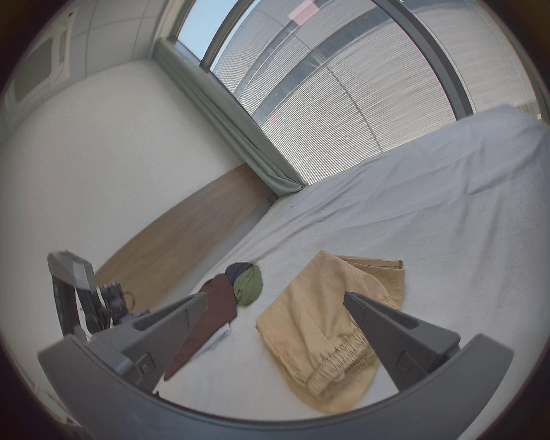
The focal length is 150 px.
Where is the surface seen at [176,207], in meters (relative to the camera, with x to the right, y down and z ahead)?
(-0.656, -0.091, 0.894)

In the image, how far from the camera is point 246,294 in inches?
16.81

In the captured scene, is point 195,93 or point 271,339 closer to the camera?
point 271,339

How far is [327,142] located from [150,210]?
4.339ft

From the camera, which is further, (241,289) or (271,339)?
(241,289)

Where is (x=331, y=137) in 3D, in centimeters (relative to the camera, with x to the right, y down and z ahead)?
(41.3, -60.6, 95.1)

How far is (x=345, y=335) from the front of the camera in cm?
16.3

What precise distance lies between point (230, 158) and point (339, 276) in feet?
4.42

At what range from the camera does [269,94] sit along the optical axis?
966 mm

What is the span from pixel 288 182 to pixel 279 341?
45.15 inches

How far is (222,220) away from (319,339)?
1.01 metres

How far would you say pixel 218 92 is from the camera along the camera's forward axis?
3.209 ft

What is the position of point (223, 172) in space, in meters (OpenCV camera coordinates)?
(-0.438, -0.416, 1.214)

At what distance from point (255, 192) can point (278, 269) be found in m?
0.95

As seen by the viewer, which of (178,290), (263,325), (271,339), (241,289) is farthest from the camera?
(178,290)

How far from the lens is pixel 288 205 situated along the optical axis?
1.04 metres

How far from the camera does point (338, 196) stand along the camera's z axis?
641 mm

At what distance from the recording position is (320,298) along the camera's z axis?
245 mm

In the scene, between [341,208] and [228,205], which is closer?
[341,208]

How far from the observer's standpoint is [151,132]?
875 mm

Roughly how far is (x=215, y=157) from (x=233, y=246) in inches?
31.00

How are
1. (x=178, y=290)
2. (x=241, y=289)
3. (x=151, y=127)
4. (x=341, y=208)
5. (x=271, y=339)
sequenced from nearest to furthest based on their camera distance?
(x=271, y=339) → (x=241, y=289) → (x=341, y=208) → (x=178, y=290) → (x=151, y=127)

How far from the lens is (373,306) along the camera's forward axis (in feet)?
0.22
